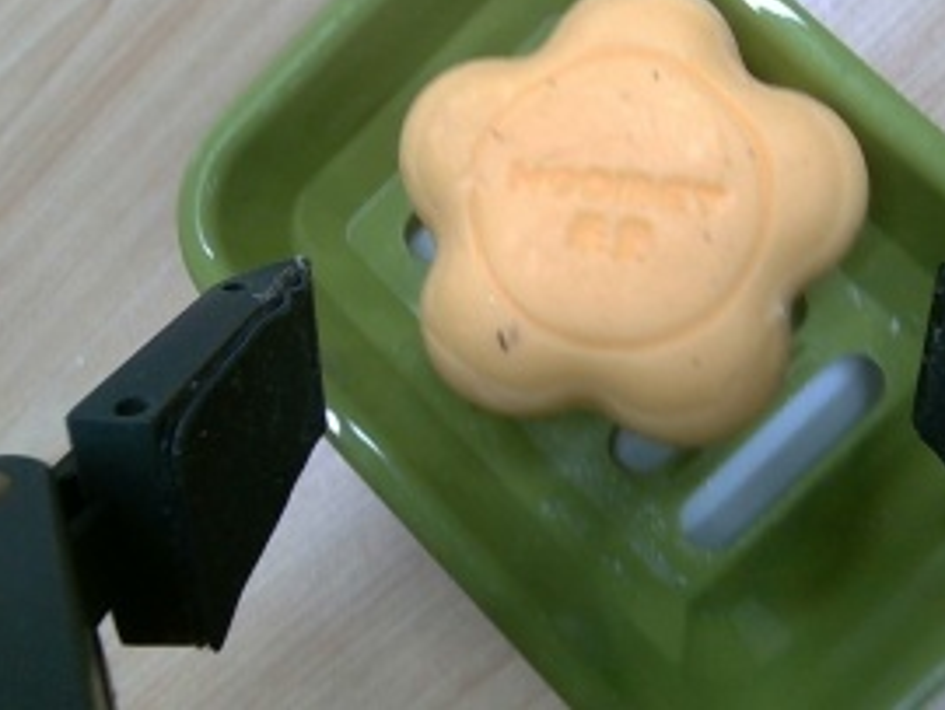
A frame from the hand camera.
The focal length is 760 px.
breadth of the flower-shaped orange soap (mm) ... 56
